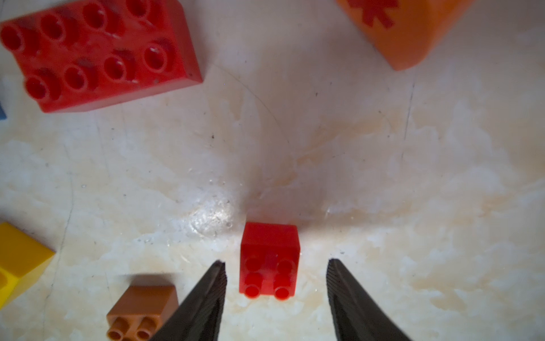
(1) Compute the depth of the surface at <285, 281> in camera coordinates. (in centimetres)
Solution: ~9.9 centimeters.
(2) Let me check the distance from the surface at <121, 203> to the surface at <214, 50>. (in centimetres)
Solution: ~10.0 centimeters.
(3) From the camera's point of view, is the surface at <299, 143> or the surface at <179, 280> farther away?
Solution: The surface at <179, 280>.
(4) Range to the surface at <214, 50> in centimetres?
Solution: ~9.5 centimeters.
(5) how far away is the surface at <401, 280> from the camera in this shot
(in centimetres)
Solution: ~13.5 centimeters.
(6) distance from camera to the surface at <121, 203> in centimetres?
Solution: ~11.5 centimeters.
